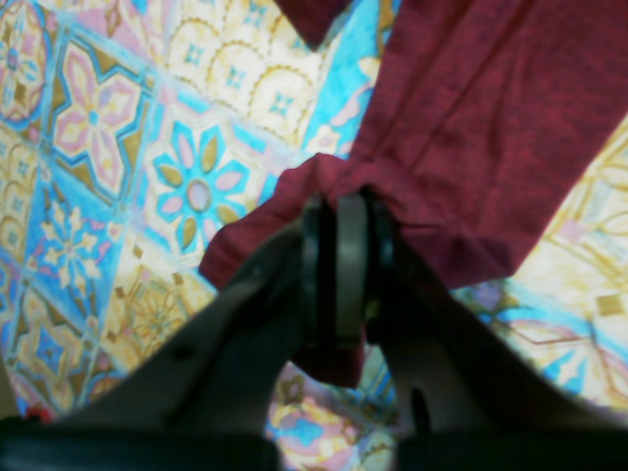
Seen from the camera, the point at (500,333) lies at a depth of 12.6 cm.
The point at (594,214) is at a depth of 10.7 cm.
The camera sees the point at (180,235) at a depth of 19.7 cm.
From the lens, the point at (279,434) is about 18.4 cm away.
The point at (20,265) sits 27.2 cm from the camera.
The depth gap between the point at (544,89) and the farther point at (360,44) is 3.1 cm.
